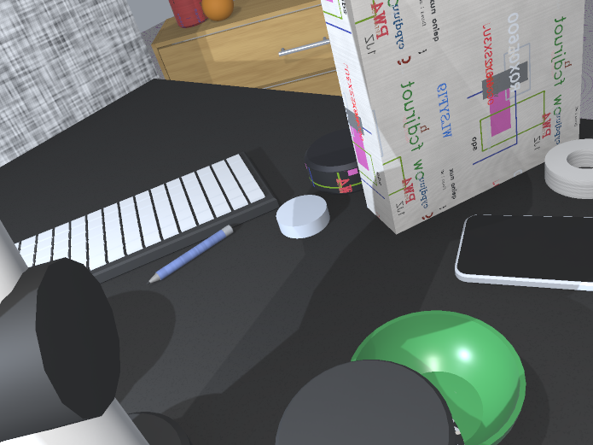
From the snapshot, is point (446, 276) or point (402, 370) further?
point (446, 276)

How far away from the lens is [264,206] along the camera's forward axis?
56.3cm

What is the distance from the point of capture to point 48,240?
0.608 meters

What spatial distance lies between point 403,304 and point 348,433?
223 millimetres

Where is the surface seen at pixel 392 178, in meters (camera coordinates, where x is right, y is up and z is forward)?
(0.081, 0.037, 0.456)

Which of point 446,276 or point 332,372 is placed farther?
point 446,276

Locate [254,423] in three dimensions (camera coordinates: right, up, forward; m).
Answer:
(-0.028, -0.135, 0.371)

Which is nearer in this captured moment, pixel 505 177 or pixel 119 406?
pixel 119 406

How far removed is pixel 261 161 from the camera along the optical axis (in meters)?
0.663

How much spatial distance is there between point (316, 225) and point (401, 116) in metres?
0.138

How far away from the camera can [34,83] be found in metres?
0.880

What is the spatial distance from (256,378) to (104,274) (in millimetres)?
221

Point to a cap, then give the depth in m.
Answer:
(303, 216), 0.522 m

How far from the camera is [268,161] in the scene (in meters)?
0.660

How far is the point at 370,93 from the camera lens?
1.341 feet

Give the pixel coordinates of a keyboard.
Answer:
(156, 220)

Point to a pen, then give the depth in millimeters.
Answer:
(191, 254), 533 millimeters

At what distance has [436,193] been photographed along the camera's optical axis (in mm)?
482

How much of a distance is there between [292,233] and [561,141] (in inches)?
10.66

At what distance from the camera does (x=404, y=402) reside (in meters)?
0.210
